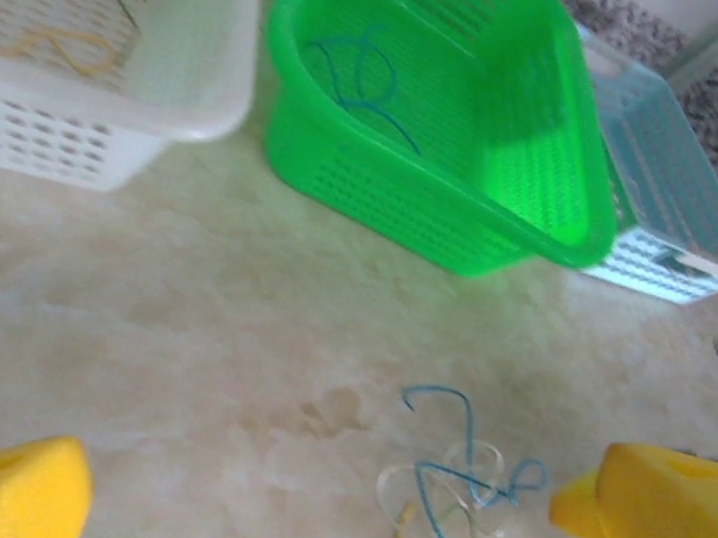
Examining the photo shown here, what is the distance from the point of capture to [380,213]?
1.157 feet

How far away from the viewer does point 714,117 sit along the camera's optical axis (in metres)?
0.769

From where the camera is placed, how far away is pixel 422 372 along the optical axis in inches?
13.72

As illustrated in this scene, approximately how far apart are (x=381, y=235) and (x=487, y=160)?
16.7 cm

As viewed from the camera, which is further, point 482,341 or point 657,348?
point 657,348

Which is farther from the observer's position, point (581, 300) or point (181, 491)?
point (581, 300)

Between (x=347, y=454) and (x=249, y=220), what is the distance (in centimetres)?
15.1

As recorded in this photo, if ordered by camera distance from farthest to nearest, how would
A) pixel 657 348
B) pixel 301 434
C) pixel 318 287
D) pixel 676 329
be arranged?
pixel 676 329, pixel 657 348, pixel 318 287, pixel 301 434

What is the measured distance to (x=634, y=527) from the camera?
0.085 m

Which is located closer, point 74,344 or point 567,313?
point 74,344

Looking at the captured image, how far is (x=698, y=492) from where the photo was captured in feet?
0.239

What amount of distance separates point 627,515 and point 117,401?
220 millimetres

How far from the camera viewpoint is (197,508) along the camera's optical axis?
239mm

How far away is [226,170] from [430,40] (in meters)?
0.323

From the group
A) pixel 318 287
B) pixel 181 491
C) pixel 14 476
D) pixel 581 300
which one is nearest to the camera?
pixel 14 476

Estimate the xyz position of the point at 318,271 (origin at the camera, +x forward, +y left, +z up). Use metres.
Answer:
(0.342, 0.026, -0.001)

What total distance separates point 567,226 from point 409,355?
0.148 m

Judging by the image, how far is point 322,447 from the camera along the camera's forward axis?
0.286 meters

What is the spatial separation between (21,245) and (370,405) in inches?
8.01

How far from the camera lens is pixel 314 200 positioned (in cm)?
36.9

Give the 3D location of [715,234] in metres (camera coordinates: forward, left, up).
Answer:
(0.573, -0.376, 0.037)

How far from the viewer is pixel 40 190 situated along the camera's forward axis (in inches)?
10.54

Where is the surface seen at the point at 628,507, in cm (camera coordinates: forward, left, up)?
(8.7, -4.4, -3.8)
